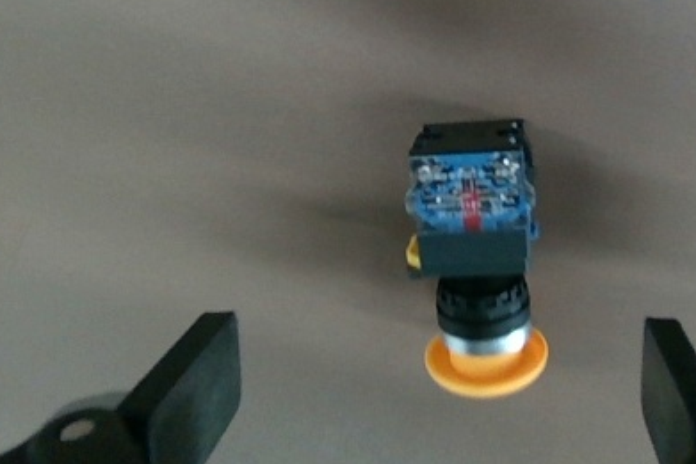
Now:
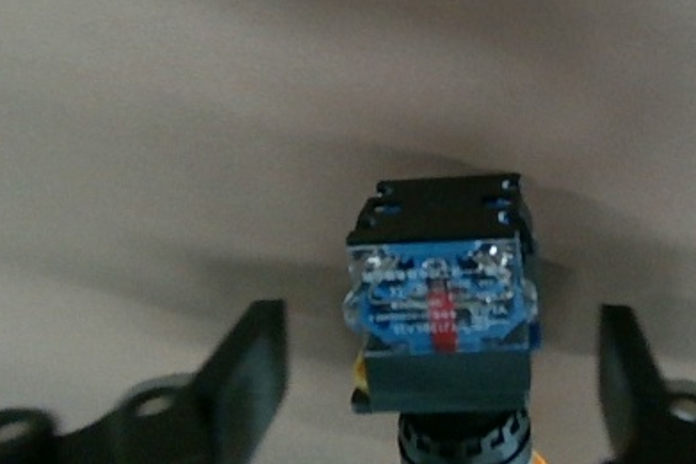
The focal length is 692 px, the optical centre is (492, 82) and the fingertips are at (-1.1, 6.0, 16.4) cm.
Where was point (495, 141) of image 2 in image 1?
[505, 95]
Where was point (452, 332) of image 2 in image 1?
[477, 217]
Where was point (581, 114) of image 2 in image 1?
[564, 77]
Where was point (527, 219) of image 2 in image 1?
[529, 146]
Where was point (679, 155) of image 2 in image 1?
[633, 106]
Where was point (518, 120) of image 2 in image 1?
[521, 80]
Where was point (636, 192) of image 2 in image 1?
[604, 133]
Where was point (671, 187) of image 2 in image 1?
[629, 128]
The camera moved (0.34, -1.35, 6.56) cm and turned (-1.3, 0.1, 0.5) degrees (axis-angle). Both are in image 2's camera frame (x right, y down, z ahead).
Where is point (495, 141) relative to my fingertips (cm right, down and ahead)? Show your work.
Same point in image 1: (505, 95)
Lens distortion: small
Corrected for the turn = (505, 95) rotated by (1.3, -0.1, -0.5) degrees = (504, 79)
Shift in y = 79 - 141 = -62 px
Pixels from centre = 79 - 82 = -3 px
Depth = (focal length · move down - pixels from centre · move ahead) / shift = (692 · (-1.35) - (-3) · 6.56) / (-62) = (-934.2 - (-19.68)) / (-62) = -914.52 / (-62) = 14.8 cm
Right of the camera = (x - centre x) · depth / focal length = (495 - 492) · 14.8 / 692 = 0.1 cm
Down from the camera = (y - centre y) · depth / focal length = (141 - 82) · 14.8 / 692 = 1.3 cm
From the fingertips = (right, down, depth) - fingertips = (0.1, 1.3, 14.8) - (-1.1, 6.0, 16.4) = (1.2, -4.7, -1.6) cm
Is that point where the fingertips would close? no
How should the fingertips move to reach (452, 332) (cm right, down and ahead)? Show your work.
Same point in image 1: (477, 217)
Lens distortion: small
Corrected for the turn = (477, 217) rotated by (1.3, -0.1, -0.5) degrees = (477, 201)
Shift in y = 201 - 332 = -131 px
Pixels from centre = 201 - 82 = 119 px
Depth = (focal length · move down - pixels from centre · move ahead) / shift = (692 · (-1.35) - 119 · 6.56) / (-131) = (-934.2 - 780.64) / (-131) = -1714.84 / (-131) = 13.1 cm
Right of the camera = (x - centre x) · depth / focal length = (452 - 492) · 13.1 / 692 = -0.8 cm
Down from the camera = (y - centre y) · depth / focal length = (332 - 82) · 13.1 / 692 = 4.7 cm
From the fingertips = (right, down, depth) - fingertips = (-0.8, 4.7, 13.1) - (-1.1, 6.0, 16.4) = (0.3, -1.3, -3.3) cm
Is that point where the fingertips would close? maybe
